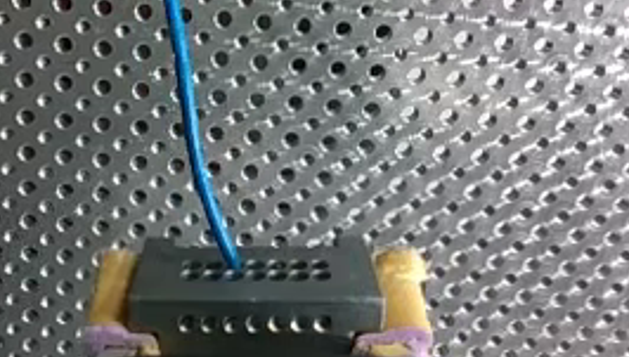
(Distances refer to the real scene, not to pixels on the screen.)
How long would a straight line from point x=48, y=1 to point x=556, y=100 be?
Point x=48, y=1 and point x=556, y=100 are 26.1 centimeters apart.
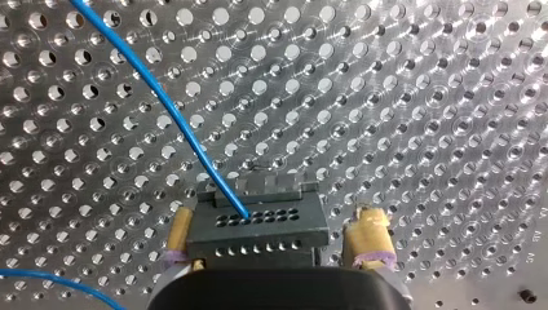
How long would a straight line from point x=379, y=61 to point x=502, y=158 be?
Point x=379, y=61 and point x=502, y=158 are 11.3 centimeters apart.
